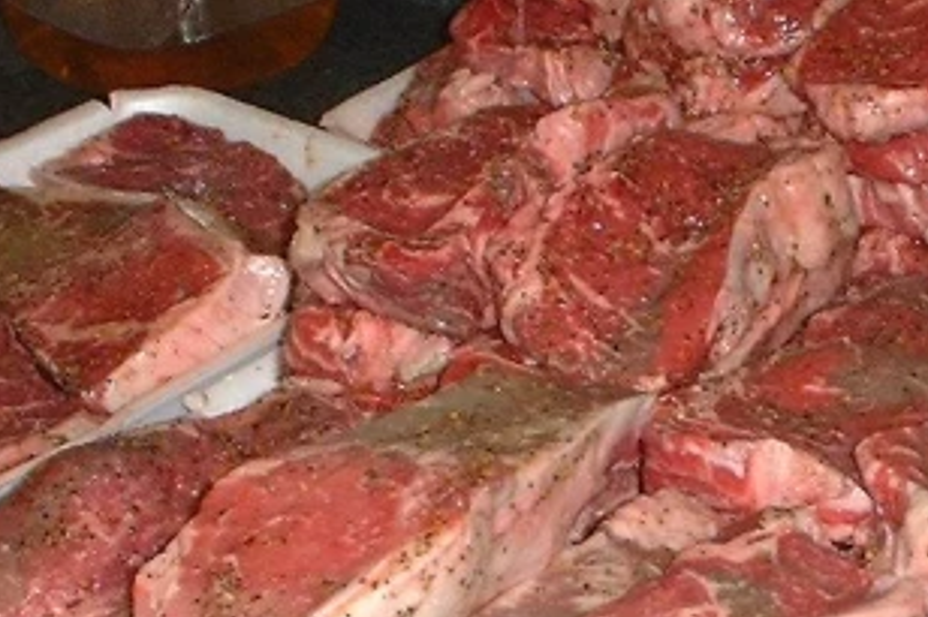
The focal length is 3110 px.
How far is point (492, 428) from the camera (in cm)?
96.7
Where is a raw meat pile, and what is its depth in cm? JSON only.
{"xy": [16, 308], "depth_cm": 115.7}
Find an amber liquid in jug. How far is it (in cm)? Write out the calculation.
Location: (149, 10)
Opposite edges: (4, 22), (335, 10)
Apparent size = sqrt((335 - 4)^2 + (22 - 10)^2) = 331 px
True size: about 15.1 cm
Distance from the camera = focal length * true size / apparent size = 3110 * 15.1 / 331 = 141.9 cm
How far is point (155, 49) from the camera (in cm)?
138.7
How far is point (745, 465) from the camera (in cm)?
98.1
